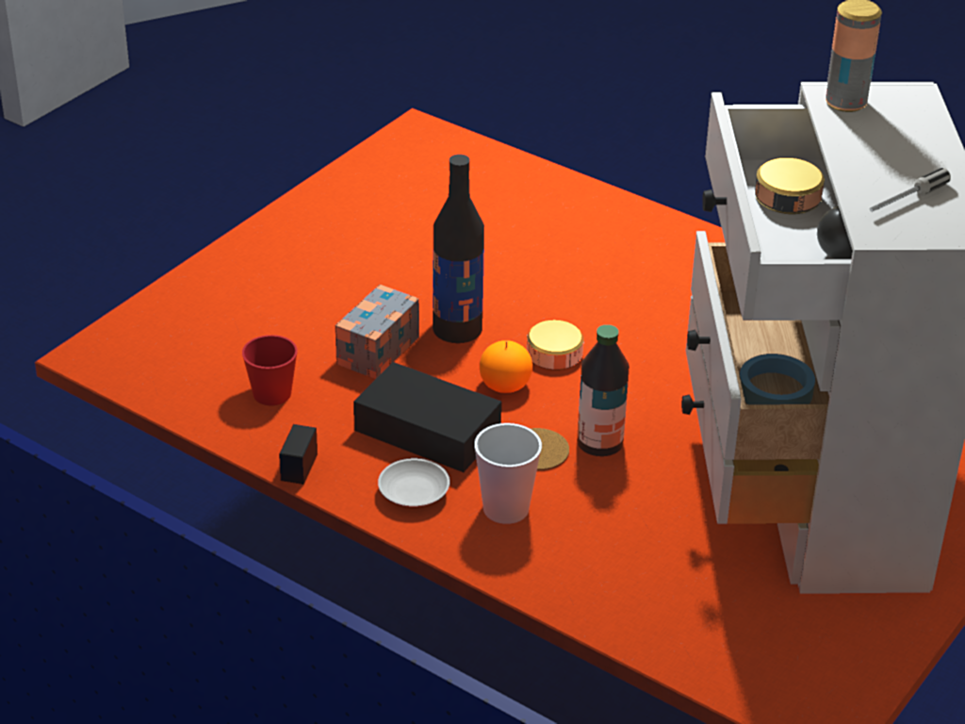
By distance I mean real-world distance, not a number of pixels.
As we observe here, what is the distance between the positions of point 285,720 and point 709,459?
63.8 centimetres

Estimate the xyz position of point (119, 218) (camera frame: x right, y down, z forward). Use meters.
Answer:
(-0.897, -0.355, 4.877)

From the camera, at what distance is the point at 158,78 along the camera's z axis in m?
5.425

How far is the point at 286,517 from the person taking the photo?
402.2 centimetres

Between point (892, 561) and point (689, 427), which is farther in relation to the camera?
point (689, 427)

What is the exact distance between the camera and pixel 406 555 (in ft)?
8.588

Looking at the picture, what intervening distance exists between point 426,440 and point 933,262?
80.4 cm

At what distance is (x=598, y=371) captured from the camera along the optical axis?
2.693 m

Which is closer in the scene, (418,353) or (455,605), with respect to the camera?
(418,353)

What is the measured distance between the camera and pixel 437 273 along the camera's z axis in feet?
9.576

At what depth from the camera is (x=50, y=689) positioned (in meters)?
2.841

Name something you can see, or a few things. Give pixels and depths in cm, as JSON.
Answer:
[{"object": "can", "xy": [789, 186], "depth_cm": 246.7}]

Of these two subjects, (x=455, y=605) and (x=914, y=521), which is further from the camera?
(x=455, y=605)

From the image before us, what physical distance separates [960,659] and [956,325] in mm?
1593

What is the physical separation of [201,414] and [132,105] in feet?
8.680

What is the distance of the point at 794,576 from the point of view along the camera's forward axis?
2.559 meters

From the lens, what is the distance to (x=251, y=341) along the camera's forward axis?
284.6 centimetres

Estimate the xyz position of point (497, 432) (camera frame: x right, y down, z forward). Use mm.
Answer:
(20, 94, 2653)
